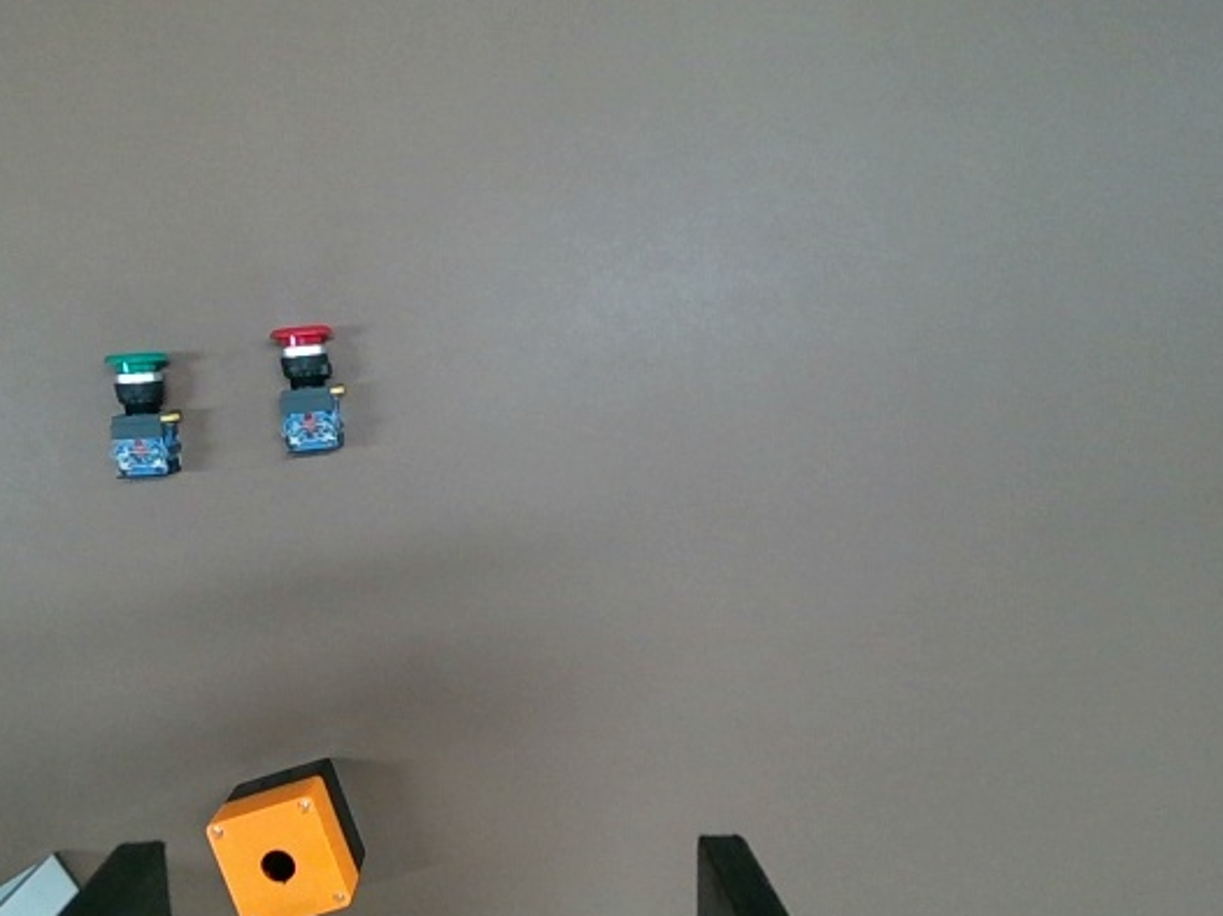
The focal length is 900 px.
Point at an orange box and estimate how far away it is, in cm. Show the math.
Position in the image: (284, 838)
Opposite edges: (221, 870), (353, 826)
Size in pixels = sqrt((353 - 221)^2 + (870 - 826)^2) = 139 px
Physical size ≈ 8.7 cm
Distance = focal length * physical size / size in pixels = 900 * 8.7 / 139 = 56.3 cm
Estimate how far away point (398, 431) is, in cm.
58.9
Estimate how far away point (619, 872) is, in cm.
63.1
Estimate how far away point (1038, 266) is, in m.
0.566
